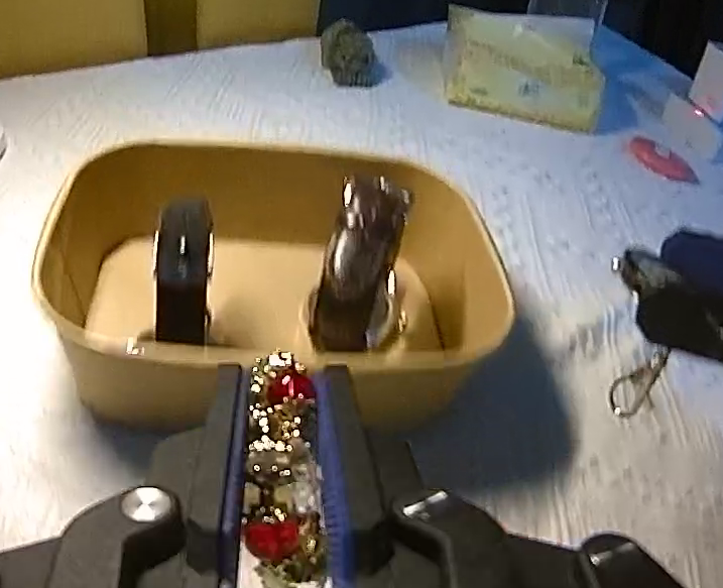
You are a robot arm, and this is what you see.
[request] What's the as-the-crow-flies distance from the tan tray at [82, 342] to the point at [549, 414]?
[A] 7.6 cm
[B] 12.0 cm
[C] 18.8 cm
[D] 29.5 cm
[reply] C
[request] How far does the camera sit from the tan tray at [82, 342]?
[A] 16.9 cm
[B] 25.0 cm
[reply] A
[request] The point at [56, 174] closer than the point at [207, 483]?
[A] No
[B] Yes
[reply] A
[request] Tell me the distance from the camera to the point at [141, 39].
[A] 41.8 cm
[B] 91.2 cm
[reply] A
